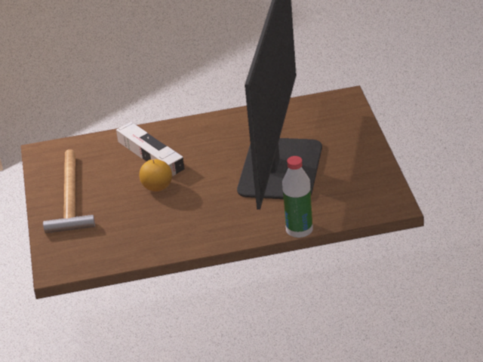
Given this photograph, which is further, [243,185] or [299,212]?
[243,185]

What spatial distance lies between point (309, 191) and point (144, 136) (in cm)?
51.4

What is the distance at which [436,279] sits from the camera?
3.531 meters

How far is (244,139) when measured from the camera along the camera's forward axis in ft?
9.975

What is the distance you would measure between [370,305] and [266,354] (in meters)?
0.326

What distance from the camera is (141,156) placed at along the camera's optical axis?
3009 mm

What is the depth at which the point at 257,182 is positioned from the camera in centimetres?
264.0

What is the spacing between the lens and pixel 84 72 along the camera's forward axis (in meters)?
4.522

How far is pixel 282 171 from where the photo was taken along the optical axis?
2912 millimetres

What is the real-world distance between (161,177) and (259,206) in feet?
0.965

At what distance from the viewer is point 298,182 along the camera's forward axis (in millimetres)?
2658

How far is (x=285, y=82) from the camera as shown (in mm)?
2921

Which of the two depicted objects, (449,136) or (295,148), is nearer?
(295,148)

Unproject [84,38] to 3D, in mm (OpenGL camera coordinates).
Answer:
(-577, 522, -4705)

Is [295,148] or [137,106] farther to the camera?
[137,106]

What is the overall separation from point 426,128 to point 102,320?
4.121 ft

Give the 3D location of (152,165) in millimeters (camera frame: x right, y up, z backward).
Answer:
(-200, 35, -2874)
